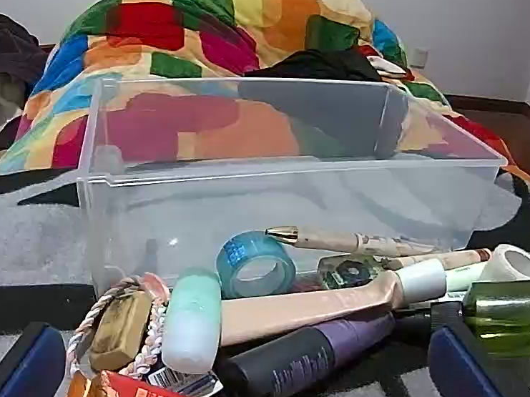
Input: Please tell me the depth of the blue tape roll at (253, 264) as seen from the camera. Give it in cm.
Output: approx. 21.9 cm
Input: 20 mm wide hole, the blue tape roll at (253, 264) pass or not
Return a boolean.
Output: false
